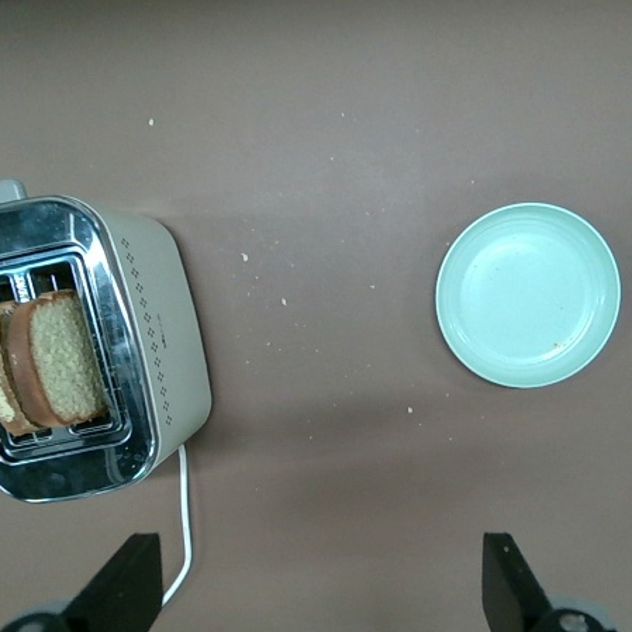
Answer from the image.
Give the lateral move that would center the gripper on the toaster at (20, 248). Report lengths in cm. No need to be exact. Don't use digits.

Twenty-six centimetres left.

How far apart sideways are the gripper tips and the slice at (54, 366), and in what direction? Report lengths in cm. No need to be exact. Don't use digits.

Twenty-two centimetres left.

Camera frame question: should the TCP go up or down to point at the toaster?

Up.

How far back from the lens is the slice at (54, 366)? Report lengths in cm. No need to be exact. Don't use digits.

Forty-two centimetres.

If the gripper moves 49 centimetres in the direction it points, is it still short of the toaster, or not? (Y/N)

N.

